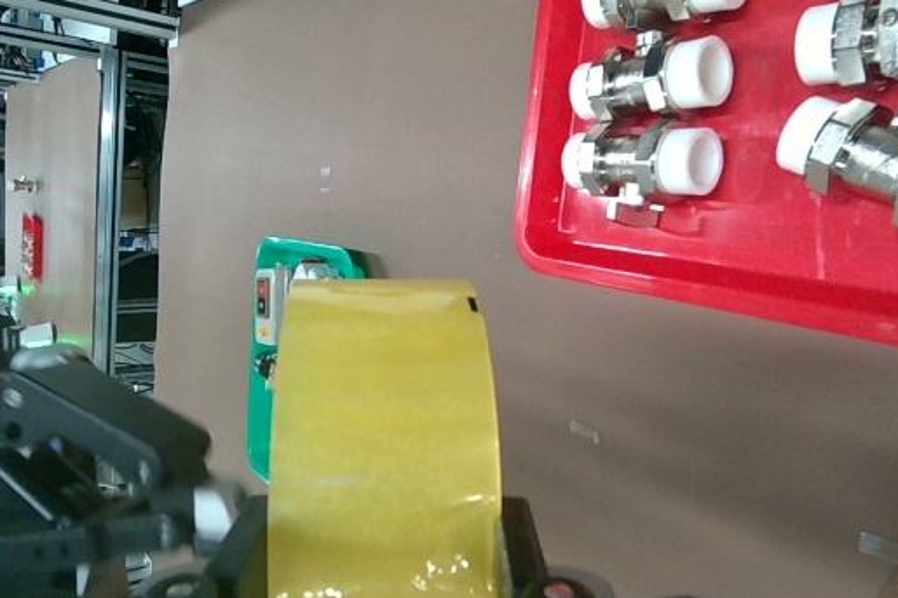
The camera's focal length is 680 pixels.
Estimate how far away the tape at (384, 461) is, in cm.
14.6
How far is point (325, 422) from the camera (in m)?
0.15
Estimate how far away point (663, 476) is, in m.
0.46
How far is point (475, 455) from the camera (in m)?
0.15
